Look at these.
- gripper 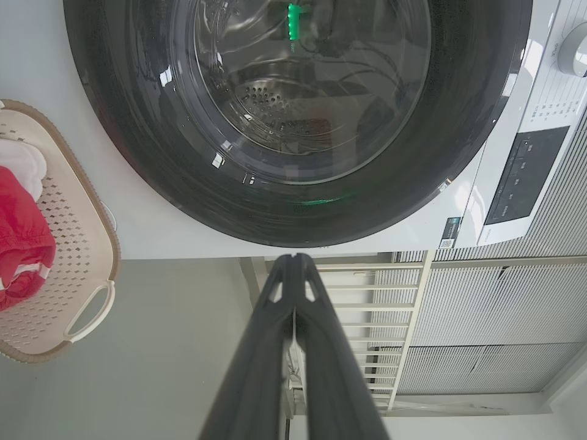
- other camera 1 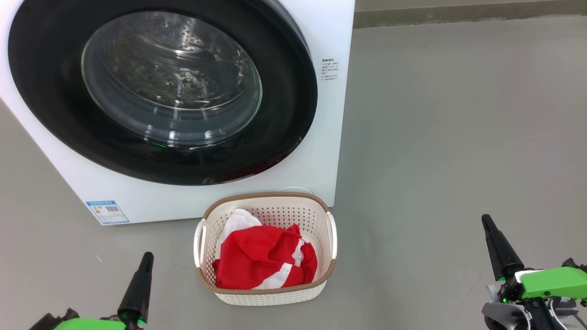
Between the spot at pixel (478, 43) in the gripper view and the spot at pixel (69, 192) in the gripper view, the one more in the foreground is the spot at pixel (478, 43) in the gripper view.
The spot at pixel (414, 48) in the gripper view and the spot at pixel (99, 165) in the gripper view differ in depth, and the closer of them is the spot at pixel (414, 48) in the gripper view.
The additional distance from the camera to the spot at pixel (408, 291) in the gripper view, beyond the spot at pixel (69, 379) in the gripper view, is 135.3 cm.
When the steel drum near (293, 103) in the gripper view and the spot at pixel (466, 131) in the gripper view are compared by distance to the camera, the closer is the spot at pixel (466, 131) in the gripper view.
